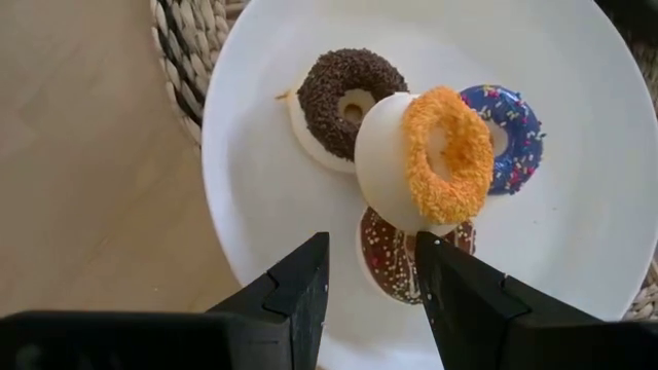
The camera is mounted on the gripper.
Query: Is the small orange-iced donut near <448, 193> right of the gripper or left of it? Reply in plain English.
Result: To reach the small orange-iced donut near <448, 193>, the hand has to go right.
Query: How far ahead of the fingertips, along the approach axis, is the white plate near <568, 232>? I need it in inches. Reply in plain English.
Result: Moving straight along its axis, the tool tip reaches the level of the white plate near <568, 232> after 1.8 in.
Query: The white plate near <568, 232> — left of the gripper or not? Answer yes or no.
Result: no
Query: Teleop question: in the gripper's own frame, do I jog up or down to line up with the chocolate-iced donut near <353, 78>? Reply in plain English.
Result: In the gripper frame, the vertical direction toward the chocolate-iced donut near <353, 78> is up.
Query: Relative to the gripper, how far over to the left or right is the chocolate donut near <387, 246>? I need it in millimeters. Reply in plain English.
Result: The left/right displacement of the chocolate donut near <387, 246> relative to the tool tip is 11 mm to the right.
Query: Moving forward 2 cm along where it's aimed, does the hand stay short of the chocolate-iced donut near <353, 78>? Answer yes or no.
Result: yes
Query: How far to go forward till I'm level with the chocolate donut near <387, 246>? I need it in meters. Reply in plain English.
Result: The axial distance from the jaws to the chocolate donut near <387, 246> is 0.016 m.
